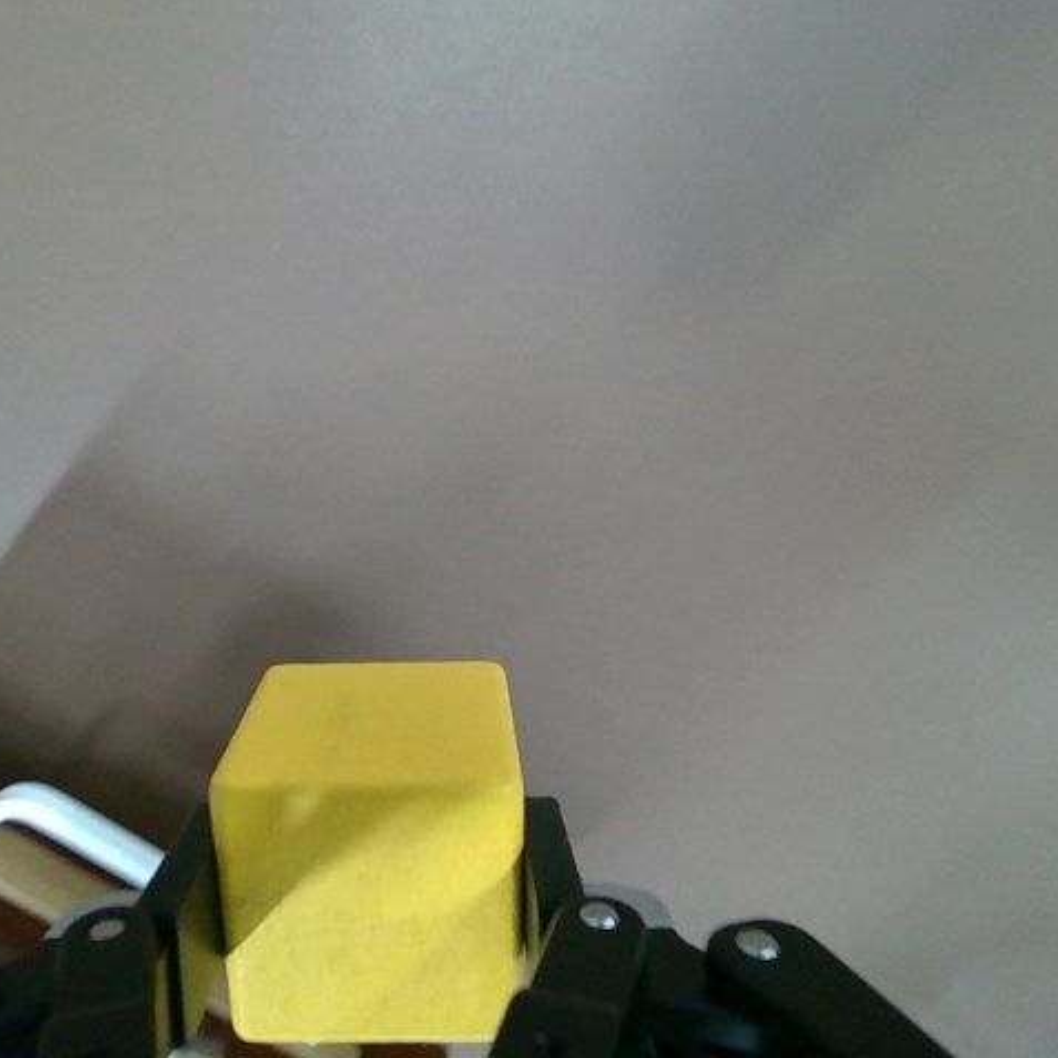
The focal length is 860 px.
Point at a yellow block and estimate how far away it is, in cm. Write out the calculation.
Pixel: (369, 786)
Endpoints: (218, 852), (520, 852)
Size in pixels = 520 - 218 = 302 px
Physical size ≈ 4.8 cm
Depth = focal length * physical size / size in pixels = 860 * 4.8 / 302 = 13.7 cm
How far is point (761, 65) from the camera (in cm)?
37.3
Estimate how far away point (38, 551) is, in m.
0.437
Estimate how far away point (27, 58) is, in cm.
36.5
